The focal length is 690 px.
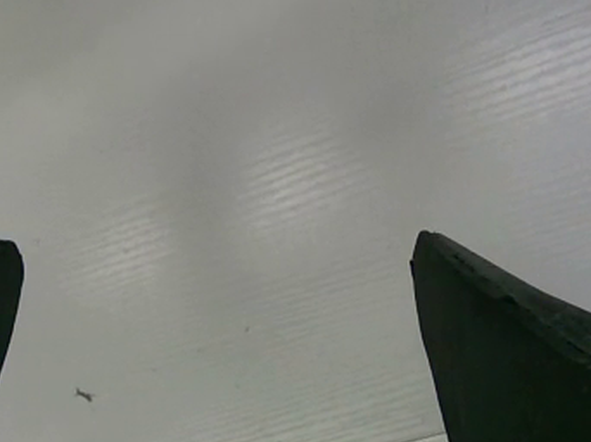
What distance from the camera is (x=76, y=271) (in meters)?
0.408

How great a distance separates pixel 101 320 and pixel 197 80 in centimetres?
15.3

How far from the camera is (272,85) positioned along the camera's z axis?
14.57 inches

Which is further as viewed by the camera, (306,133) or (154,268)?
(154,268)

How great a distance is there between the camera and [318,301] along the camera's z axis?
36.7cm

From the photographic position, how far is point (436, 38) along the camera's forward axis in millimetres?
346

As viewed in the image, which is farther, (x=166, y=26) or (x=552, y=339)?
(x=166, y=26)

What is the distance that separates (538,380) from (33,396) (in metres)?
0.389

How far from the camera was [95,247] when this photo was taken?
0.403 m

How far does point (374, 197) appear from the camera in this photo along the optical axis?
35.7 centimetres

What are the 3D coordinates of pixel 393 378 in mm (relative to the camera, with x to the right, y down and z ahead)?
(49, 79, 357)

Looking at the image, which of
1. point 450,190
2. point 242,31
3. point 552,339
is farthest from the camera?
point 242,31

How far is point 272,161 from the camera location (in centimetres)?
37.1

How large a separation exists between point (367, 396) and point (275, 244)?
0.298 feet

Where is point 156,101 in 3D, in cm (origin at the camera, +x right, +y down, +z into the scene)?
(-8.1, -7.0, 39.0)

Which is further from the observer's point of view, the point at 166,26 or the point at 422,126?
the point at 166,26

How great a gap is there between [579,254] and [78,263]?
27.4 cm

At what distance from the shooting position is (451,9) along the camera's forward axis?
13.50 inches

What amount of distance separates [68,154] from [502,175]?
249mm

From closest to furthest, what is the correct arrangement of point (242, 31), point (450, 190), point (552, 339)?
point (552, 339) < point (450, 190) < point (242, 31)

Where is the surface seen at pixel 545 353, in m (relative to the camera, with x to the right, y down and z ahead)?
(0.032, 0.017, 0.091)

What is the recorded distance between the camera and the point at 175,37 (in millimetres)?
385

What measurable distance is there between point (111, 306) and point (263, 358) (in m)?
0.098
